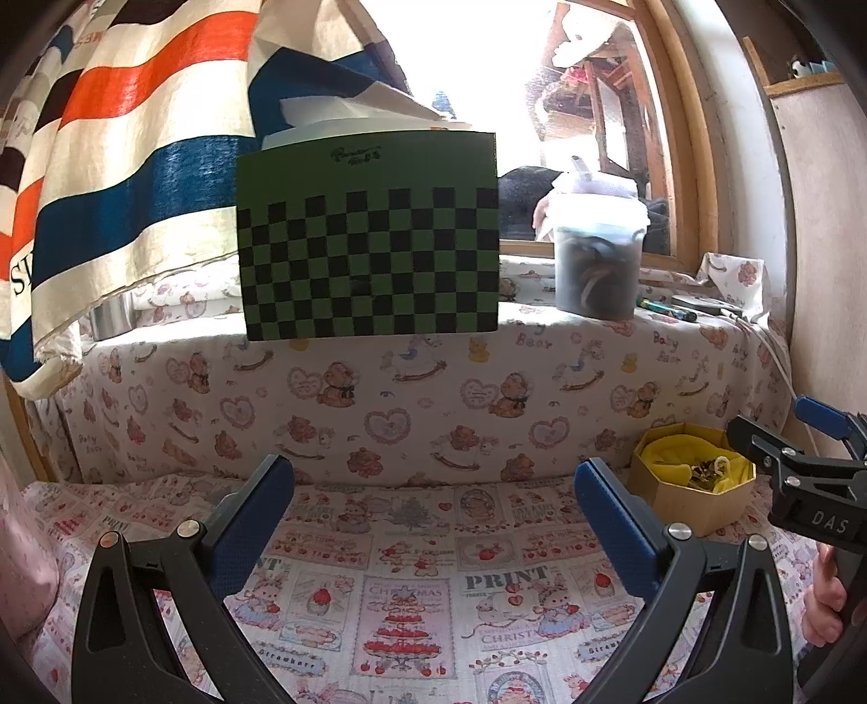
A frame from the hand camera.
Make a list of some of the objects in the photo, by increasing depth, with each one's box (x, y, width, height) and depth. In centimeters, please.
1. green checkered box: [237, 131, 262, 209], 18.6 cm
2. clear plastic bucket: [547, 193, 102, 128], 22.9 cm
3. yellow cloth: [640, 434, 112, 59], 24.1 cm
4. green pen: [636, 297, 61, 25], 25.3 cm

